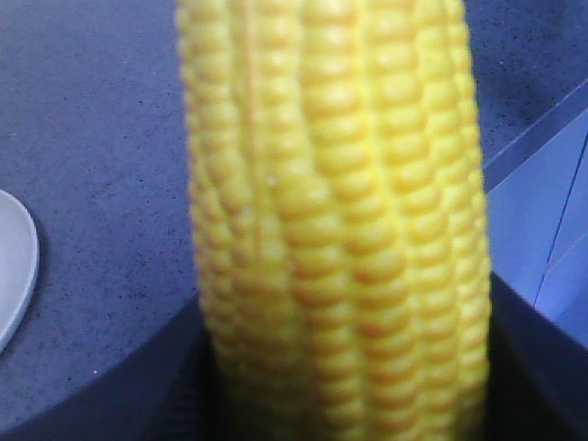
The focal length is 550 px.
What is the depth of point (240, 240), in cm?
8.3
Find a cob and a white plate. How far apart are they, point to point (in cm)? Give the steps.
Cob: pixel (340, 203), depth ≈ 8.1 cm
White plate: pixel (18, 237), depth ≈ 43.0 cm
Gap in the image plane ≈ 25.8 cm
Depth gap = 43.0 - 8.1 = 34.9 cm
Straight-line distance = √(gap in the image plane² + depth gap²) = √(25.8² + 34.9²) = 43.4 cm
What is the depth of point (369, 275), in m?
0.08
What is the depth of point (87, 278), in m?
0.41
